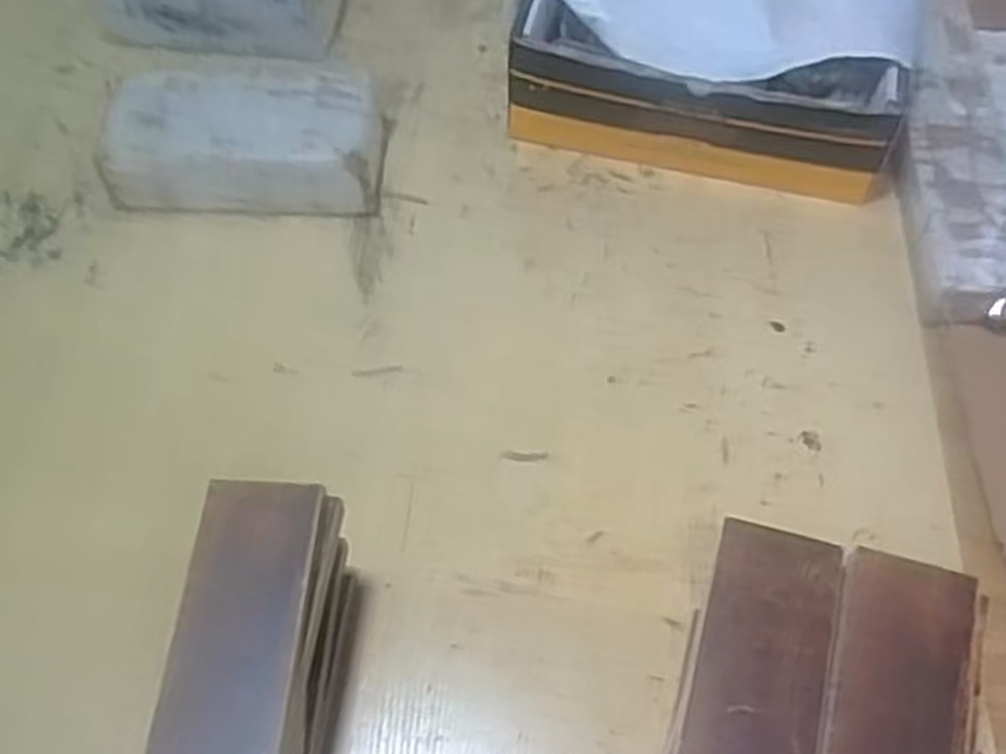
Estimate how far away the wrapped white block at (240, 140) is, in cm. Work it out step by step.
Endpoints: (101, 137), (384, 144)
True size ≈ 22.7 cm
Size in the image = √((384 - 101)² + (144 - 137)²) = 283 px
Focal length ≈ 930 px
Depth = focal length · true size / size in the image = 930 · 22.7 / 283 = 74.6 cm
